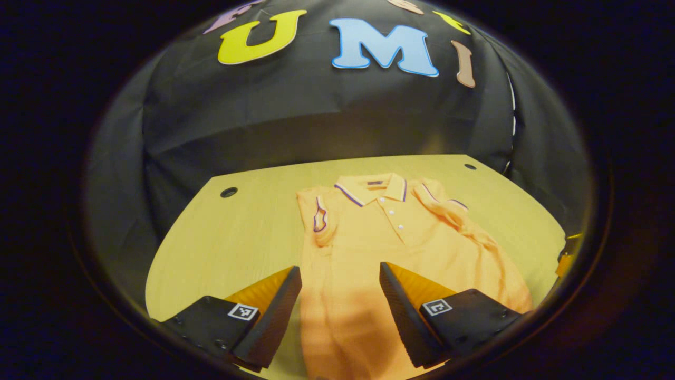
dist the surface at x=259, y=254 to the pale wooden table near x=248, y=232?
Best guess: 65 mm.
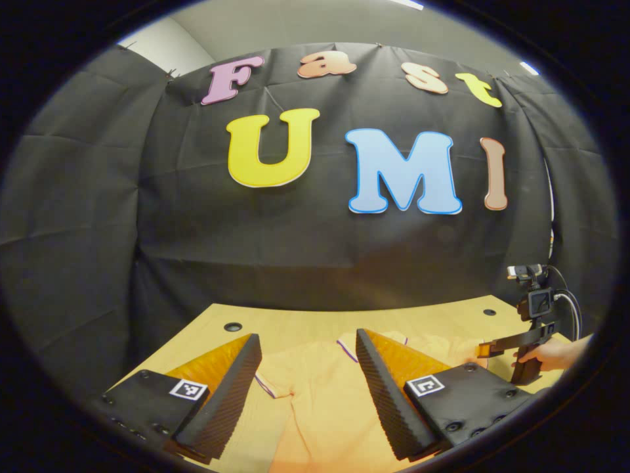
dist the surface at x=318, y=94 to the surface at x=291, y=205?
Best guess: 518 mm.
